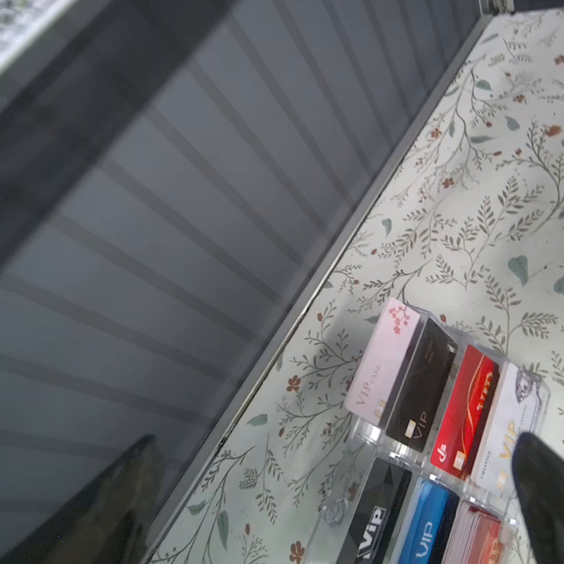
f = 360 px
lateral correction for the red card @ [462, 425] ... right
the black card @ [420, 384] left/right from fingers (mm; use signs: + is right) ... +69
the red card @ [462, 425] forward distance from tips along the gripper's axis (mm) ... 121
